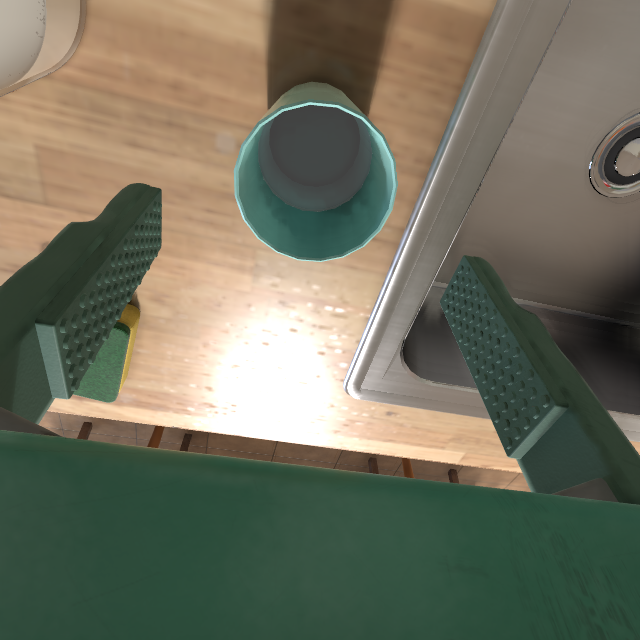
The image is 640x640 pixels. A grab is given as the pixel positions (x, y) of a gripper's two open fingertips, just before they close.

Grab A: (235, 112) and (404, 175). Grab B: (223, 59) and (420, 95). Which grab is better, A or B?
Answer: A

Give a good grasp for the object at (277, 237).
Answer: [[227, 179], [397, 196]]

